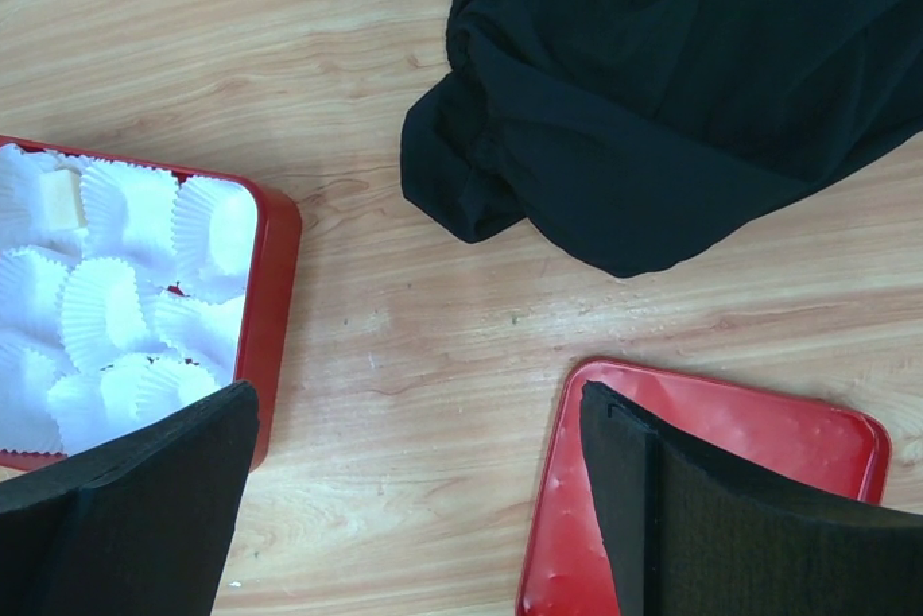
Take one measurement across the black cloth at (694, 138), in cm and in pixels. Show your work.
Actual span ≈ 27.0 cm
Opposite edges: (402, 138), (908, 138)
Apparent span = 908 - 402 = 506 px
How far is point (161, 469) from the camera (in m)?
0.097
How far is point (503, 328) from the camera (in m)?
0.354
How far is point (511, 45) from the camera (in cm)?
26.6
